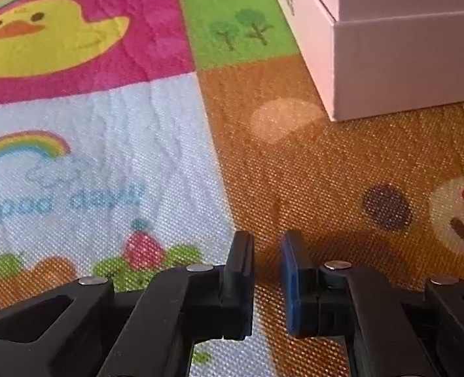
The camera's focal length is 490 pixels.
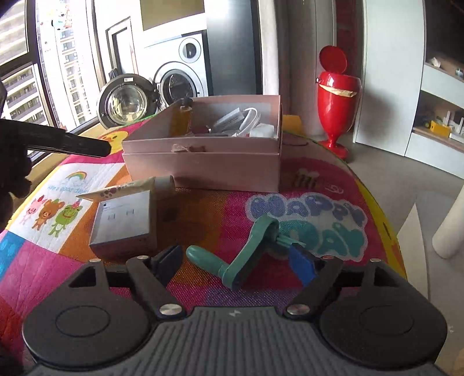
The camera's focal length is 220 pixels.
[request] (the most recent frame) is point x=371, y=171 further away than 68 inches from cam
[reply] nope
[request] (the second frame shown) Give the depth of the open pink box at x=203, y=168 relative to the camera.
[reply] The camera is 9.6 inches from the open pink box at x=203, y=168.
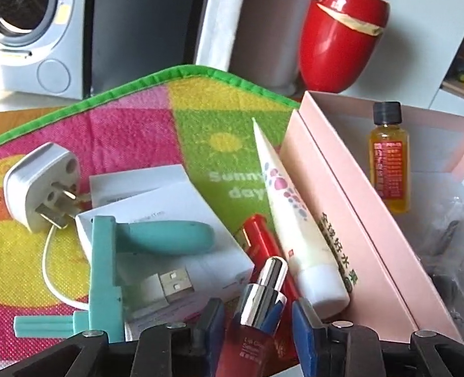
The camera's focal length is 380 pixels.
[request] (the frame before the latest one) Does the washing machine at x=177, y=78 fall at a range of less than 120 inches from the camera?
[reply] yep
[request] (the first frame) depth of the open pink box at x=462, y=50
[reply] Around 7.8 inches.
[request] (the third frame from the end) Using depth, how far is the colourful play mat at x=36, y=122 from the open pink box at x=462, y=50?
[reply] Roughly 8.5 inches in a straight line.
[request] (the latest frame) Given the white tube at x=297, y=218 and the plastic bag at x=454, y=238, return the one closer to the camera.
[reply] The white tube is the nearer one.
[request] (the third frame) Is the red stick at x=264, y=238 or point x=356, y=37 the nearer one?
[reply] The red stick at x=264, y=238.
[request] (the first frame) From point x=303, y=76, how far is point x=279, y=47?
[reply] Close to 1.4 inches.
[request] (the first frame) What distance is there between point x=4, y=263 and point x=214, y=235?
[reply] My estimate is 3.4 inches.
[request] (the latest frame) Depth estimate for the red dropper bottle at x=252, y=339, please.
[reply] The red dropper bottle at x=252, y=339 sits about 5.6 inches away.
